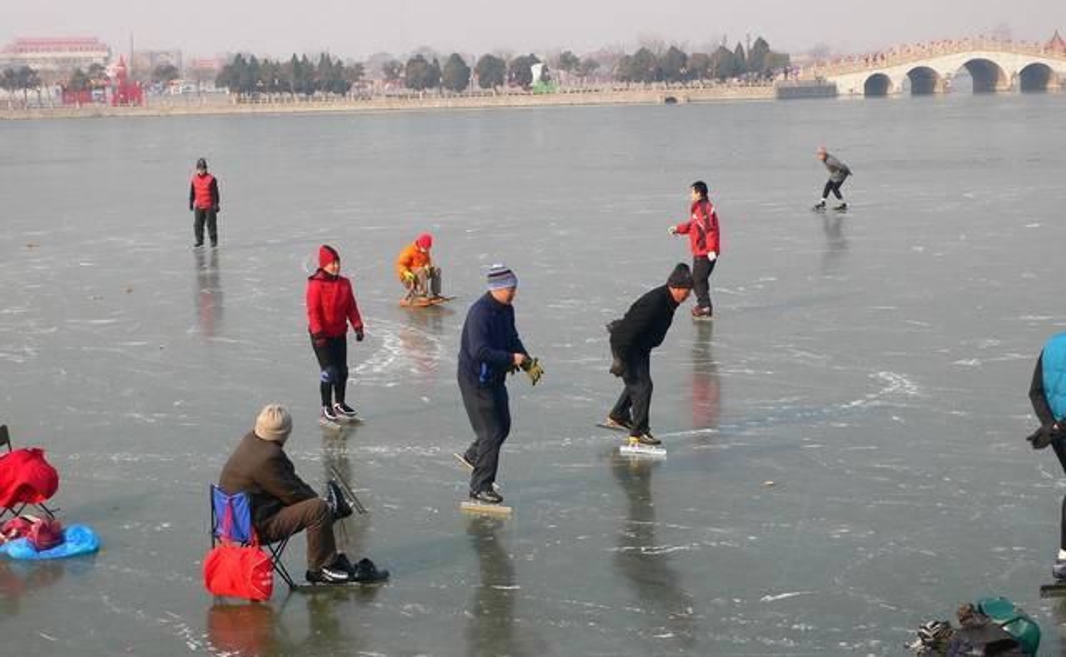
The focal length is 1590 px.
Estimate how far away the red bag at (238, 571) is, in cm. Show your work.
Edges: (202, 571), (274, 571)
Real size ≈ 37.0 cm
Apparent size = 274 − 202 = 72 px
Distance from the camera = focal length × real size / apparent size = 1590 × 37.0 / 72 = 817.1 cm
